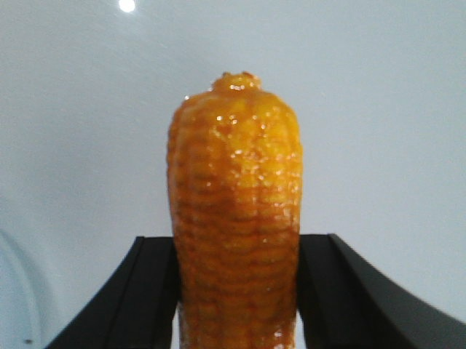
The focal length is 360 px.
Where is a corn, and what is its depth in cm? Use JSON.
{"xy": [235, 154], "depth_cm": 8.8}
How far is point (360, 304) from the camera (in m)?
0.085
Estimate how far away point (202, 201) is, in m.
0.092
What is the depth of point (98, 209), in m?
0.213
